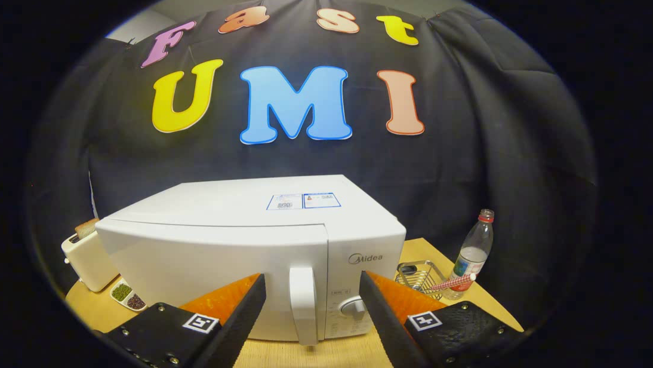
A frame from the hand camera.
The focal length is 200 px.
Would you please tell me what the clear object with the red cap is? It is a plastic bottle with a label on it.
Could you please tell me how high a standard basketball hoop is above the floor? A standard basketball hoop is 10 feet, or about 3.05 metres, above the floor.
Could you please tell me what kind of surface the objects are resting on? A light wooden tabletop.
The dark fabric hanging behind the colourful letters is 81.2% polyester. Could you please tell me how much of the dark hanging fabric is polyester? 81.2% polyester.
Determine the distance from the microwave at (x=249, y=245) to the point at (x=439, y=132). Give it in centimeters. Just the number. 72.7
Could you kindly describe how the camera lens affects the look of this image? The wide fisheye-style lens bends the view and leaves the corners black.
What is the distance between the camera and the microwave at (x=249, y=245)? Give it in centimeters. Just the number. 13.4
